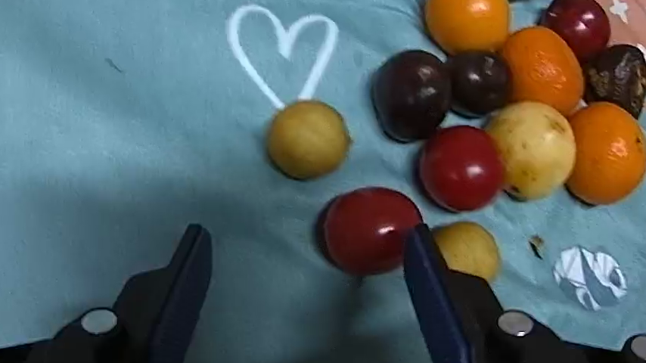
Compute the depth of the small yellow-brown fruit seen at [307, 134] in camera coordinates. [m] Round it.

The depth is 0.14 m.

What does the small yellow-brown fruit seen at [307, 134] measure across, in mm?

Around 26 mm, I'd say.

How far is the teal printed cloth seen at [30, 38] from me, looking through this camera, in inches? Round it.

About 6 in from the camera.

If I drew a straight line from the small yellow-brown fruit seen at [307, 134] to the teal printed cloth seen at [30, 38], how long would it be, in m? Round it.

They're about 0.11 m apart.

